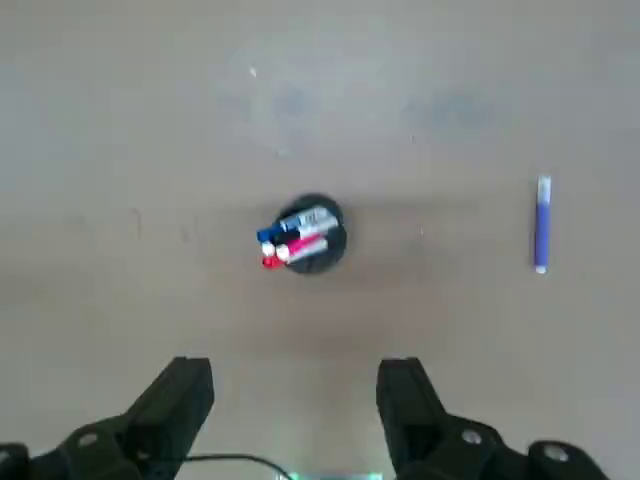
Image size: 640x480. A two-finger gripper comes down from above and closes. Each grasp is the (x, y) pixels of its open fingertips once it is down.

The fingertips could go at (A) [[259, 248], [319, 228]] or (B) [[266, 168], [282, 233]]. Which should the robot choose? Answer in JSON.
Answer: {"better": "A", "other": "finger_hits_object"}

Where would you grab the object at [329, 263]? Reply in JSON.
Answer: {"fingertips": [[265, 211], [276, 274]]}

